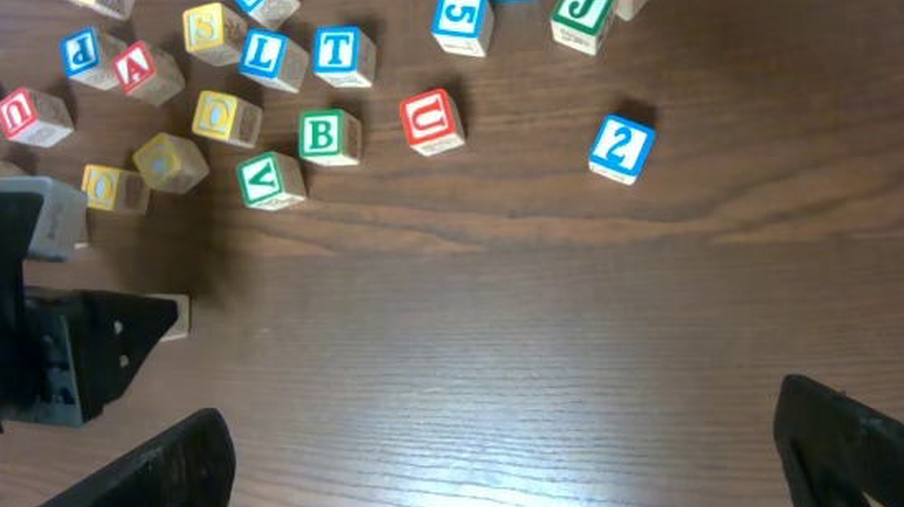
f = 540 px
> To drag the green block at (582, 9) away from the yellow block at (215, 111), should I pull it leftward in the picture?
no
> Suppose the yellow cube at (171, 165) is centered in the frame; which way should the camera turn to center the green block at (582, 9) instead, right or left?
right
